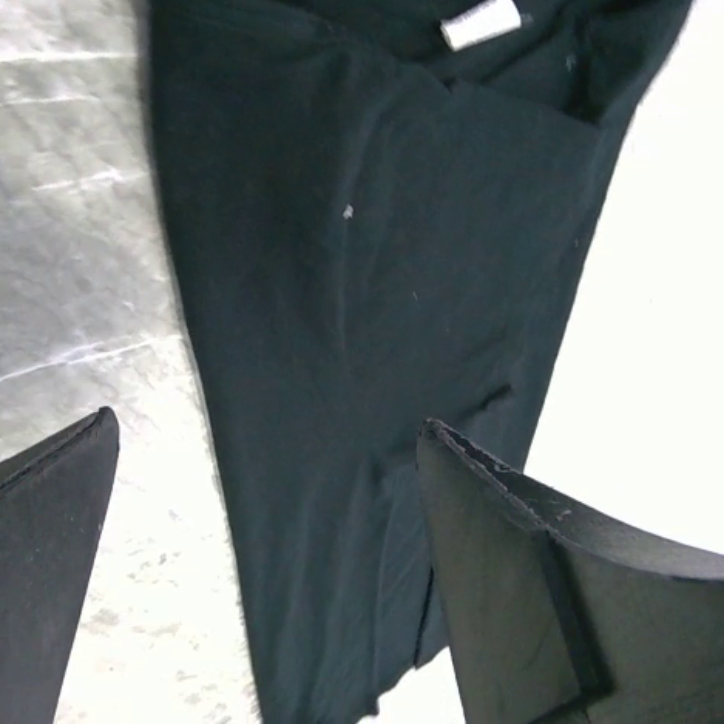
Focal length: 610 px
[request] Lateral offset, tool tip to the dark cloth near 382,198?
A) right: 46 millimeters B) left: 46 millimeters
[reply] A)
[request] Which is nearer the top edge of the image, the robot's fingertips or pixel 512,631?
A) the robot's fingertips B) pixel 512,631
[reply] A)
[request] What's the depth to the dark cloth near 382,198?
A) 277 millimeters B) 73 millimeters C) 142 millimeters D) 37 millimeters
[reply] A)
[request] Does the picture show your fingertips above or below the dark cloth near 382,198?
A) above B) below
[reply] B)
